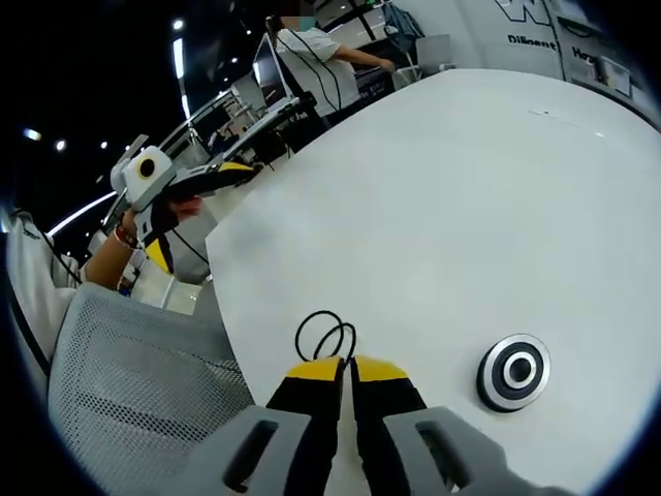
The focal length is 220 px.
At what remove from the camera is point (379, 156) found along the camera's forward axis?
296mm

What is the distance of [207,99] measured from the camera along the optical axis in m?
3.530

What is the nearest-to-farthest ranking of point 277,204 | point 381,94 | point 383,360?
point 383,360, point 277,204, point 381,94

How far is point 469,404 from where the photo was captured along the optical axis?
8.5cm

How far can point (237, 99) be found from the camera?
378.1cm

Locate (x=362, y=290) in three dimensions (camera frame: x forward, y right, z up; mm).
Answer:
(169, 17, -29)

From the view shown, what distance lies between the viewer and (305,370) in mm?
84

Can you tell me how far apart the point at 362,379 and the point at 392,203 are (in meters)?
0.178

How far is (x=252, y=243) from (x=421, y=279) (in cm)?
24.3

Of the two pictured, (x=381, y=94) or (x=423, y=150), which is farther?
(x=381, y=94)

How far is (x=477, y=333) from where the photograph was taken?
0.357ft

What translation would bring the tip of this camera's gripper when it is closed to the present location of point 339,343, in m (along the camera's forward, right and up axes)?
(0.023, -0.005, -0.003)

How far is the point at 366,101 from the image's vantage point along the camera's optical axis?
1.696 metres

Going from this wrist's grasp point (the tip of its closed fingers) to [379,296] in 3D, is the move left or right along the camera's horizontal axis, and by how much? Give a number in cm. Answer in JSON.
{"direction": "right", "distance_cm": 2.5}

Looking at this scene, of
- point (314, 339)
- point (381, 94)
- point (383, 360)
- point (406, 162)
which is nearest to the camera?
point (383, 360)

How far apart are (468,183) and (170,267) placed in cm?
30.5

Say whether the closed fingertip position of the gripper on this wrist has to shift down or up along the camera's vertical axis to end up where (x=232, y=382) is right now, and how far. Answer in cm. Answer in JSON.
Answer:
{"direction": "down", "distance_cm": 6.0}

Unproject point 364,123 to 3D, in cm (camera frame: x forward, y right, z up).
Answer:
(43.7, 5.5, 30.0)

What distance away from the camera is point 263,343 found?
179 millimetres

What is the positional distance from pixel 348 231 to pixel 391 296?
89 millimetres

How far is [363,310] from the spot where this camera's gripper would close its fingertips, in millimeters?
40

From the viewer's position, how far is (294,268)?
8.77 inches

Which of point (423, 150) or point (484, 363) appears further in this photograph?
point (423, 150)

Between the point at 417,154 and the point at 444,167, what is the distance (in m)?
0.056

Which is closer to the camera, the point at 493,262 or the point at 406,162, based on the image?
the point at 493,262

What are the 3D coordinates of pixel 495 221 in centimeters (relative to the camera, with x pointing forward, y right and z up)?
(14.7, 12.8, 2.7)

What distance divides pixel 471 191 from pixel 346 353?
18.2cm
